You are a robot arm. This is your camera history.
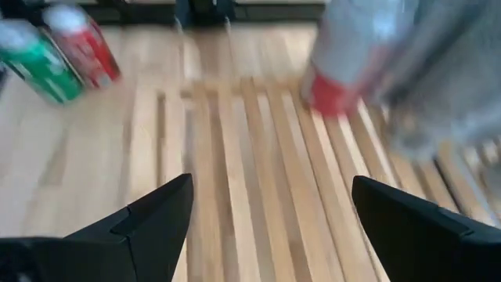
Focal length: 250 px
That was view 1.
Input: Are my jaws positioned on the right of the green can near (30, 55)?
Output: yes
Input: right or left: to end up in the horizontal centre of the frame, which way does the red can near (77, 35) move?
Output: right
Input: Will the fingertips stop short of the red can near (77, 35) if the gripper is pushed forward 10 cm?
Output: yes
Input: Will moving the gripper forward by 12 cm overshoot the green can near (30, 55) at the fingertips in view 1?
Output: no
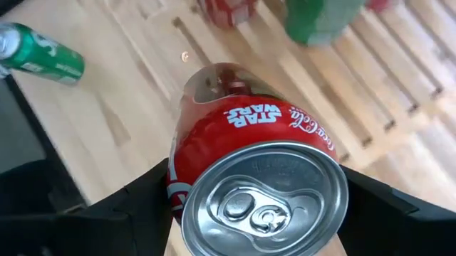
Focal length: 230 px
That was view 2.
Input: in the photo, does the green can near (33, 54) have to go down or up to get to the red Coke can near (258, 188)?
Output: down
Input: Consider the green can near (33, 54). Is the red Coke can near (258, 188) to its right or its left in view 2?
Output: right
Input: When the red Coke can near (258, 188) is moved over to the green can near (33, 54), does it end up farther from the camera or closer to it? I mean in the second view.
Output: farther
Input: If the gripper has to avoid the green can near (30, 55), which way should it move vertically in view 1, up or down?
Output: down
